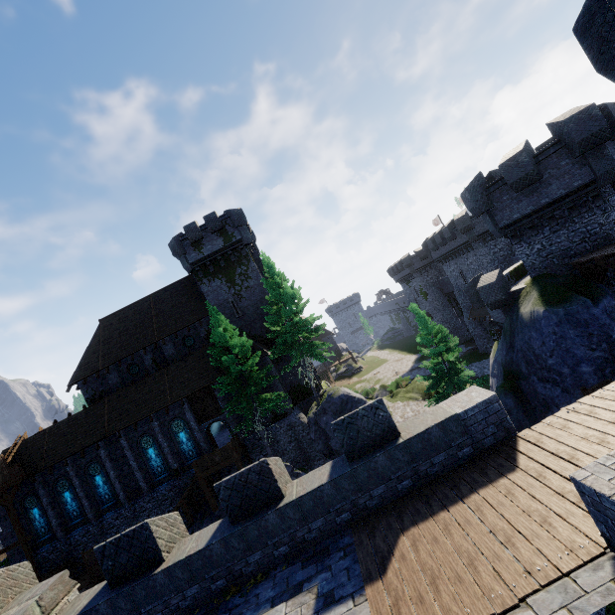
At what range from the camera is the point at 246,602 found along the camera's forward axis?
6278mm

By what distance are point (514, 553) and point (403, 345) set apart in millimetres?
71685

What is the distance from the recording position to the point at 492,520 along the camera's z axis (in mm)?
5268

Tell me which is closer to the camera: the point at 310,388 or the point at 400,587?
the point at 400,587

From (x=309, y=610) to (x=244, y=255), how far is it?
95.9 ft

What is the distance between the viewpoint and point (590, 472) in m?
3.99

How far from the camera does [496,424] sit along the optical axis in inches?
279

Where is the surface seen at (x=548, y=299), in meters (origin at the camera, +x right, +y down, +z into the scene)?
(12.53, -0.42, 16.61)

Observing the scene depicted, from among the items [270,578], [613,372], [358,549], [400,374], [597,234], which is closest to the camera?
[358,549]

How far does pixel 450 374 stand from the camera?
26.1m

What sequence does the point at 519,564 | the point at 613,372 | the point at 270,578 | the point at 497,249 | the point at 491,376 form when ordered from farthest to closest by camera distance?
1. the point at 497,249
2. the point at 491,376
3. the point at 613,372
4. the point at 270,578
5. the point at 519,564

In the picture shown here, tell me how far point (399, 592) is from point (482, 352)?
44.7 m

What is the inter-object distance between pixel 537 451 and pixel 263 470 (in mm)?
5650

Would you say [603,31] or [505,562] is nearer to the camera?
[505,562]

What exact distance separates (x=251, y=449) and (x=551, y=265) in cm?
2527

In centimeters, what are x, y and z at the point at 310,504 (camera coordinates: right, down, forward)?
(5, 428, 694)

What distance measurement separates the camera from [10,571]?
7.79 m

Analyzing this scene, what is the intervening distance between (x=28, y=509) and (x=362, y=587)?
35663mm

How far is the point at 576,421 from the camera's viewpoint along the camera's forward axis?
21.4 ft

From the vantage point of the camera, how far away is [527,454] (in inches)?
249

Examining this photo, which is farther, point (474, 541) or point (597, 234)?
point (597, 234)

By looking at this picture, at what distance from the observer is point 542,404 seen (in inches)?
665

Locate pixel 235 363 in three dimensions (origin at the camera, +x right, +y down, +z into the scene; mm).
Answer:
(-5727, 4407, 25270)
